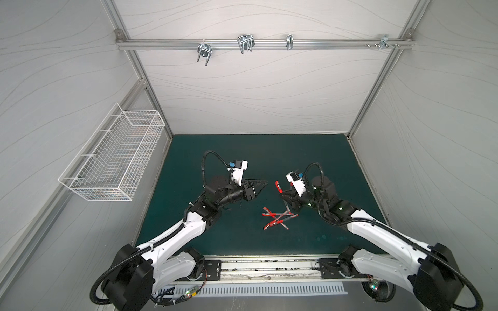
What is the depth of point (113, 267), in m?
0.39
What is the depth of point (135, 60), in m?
0.87
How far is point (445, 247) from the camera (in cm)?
43.2
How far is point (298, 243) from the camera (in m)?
0.83
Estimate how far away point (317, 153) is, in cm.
116.9
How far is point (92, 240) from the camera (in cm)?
65.2
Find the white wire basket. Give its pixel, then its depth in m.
(110, 166), 0.690 m
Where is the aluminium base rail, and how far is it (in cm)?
(240, 270), 76.3 cm
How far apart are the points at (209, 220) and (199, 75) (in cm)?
71.7
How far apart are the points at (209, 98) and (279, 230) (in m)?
0.77
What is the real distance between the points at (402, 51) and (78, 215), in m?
1.42
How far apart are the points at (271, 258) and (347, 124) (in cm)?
93.4
